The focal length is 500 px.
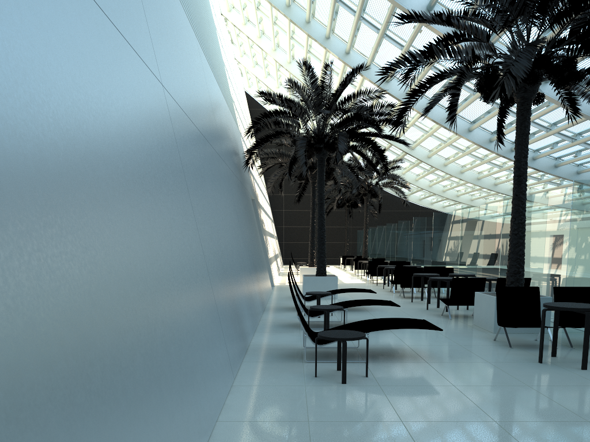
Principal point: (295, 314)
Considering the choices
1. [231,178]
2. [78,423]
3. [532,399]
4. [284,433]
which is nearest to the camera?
[78,423]

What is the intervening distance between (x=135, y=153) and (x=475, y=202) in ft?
105

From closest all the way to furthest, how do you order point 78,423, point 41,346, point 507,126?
1. point 41,346
2. point 78,423
3. point 507,126

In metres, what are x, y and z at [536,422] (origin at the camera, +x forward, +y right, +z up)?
(4.40, 2.11, -0.95)

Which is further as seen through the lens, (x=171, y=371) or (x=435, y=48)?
(x=435, y=48)

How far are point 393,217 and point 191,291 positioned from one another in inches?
1429

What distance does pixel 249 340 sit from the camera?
25.7ft

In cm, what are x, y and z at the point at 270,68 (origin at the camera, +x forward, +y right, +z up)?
(3023, -147, 1480)

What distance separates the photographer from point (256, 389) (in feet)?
17.6

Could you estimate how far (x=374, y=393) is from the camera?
5225 millimetres

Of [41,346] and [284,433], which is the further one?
[284,433]

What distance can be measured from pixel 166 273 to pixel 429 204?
3727 centimetres

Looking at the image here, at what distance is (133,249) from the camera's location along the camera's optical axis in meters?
3.15

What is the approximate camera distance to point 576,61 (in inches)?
322

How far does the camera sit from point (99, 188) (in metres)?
2.78

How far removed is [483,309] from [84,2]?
26.4 feet

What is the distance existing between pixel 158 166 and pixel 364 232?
79.8 ft

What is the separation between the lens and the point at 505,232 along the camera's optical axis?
11427 mm

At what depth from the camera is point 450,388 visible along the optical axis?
5422 mm

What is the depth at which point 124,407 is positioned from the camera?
8.06ft

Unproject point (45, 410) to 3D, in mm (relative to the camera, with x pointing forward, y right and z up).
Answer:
(1765, -878, -339)

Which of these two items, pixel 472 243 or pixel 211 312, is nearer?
pixel 211 312

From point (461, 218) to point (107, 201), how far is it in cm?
1288
